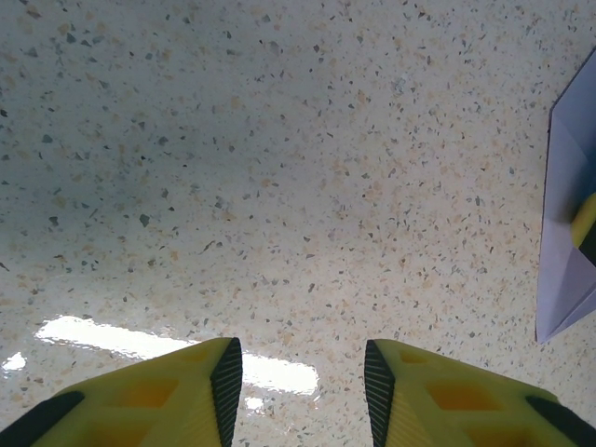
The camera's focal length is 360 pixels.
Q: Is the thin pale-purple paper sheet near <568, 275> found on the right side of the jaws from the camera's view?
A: yep
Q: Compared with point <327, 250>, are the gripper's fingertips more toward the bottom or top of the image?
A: The gripper's fingertips are nearer the bottom of the image than point <327, 250>.
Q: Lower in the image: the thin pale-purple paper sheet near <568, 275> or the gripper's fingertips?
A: In the image, the gripper's fingertips appear lower than the thin pale-purple paper sheet near <568, 275>.
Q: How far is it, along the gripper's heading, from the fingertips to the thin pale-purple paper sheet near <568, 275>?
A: I'd say 117 mm.
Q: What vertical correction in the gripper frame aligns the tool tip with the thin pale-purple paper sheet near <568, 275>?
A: You'd move 55 mm down.
